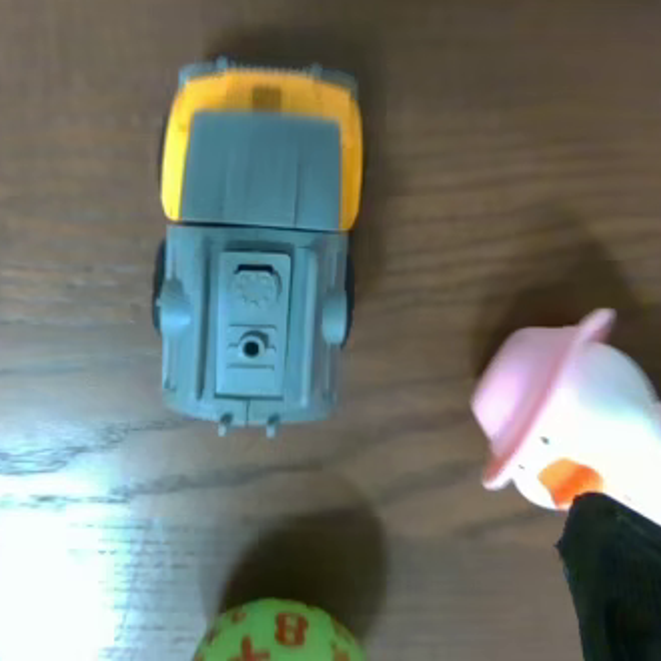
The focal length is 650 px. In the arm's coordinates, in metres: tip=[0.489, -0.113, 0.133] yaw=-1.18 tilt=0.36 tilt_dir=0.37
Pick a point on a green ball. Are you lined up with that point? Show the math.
Green ball: pixel (273, 629)
Spot straight below the gripper: (250, 412)
Offset right in the image ≈ 0.008 m
Offset up in the image ≈ -0.078 m
Image right, in the arm's axes = (cos(yaw), sin(yaw)) = (cos(-1.18), sin(-1.18)) = (0.381, -0.925)
Image up, in the arm's axes = (-sin(yaw), cos(yaw)) = (0.925, 0.381)
Move = offset right × image right + offset up × image up = 0.008 × (0.381, -0.925) + (-0.078) × (0.925, 0.381) = (-0.069, -0.037) m
New position = tip + move = (0.489, -0.113) + (-0.069, -0.037) = (0.420, -0.150) m
Distance to move = √((-0.069)² + (-0.037)²) = 0.078 m
Lined up (within 0.02 m)? 0.078 ≥ 0.02, so no
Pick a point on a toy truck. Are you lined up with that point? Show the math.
Toy truck: pixel (261, 161)
Spot straight below the gripper: (250, 412)
Offset right in the image ≈ 0.003 m
Offset up in the image ≈ 0.064 m
Image right, in the arm's axes = (cos(yaw), sin(yaw)) = (cos(-1.18), sin(-1.18)) = (0.381, -0.925)
Image up, in the arm's axes = (-sin(yaw), cos(yaw)) = (0.925, 0.381)
Move = offset right × image right + offset up × image up = 0.003 × (0.381, -0.925) + 0.064 × (0.925, 0.381) = (0.060, 0.022) m
New position = tip + move = (0.489, -0.113) + (0.060, 0.022) = (0.549, -0.091) m
Distance to move = √(0.060² + 0.022²) = 0.064 m
Lined up (within 0.02 m)? 0.064 ≥ 0.02, so no
